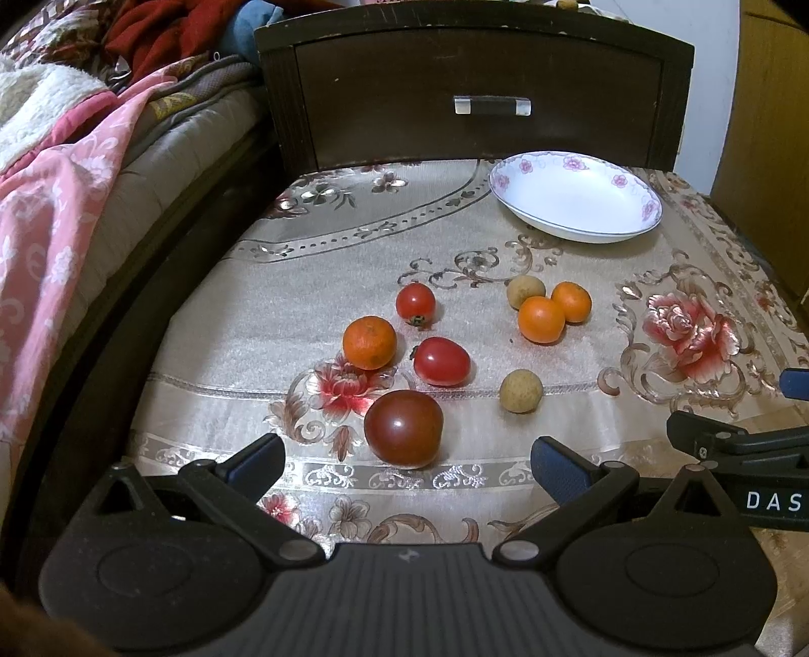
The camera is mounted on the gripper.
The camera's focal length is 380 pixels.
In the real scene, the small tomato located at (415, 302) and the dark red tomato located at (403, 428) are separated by 10 centimeters, point to point.
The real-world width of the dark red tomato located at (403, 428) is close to 4 centimeters.
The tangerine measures 3 centimeters across.
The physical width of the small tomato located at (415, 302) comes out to 3 centimeters.
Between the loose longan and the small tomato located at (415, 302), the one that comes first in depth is the loose longan.
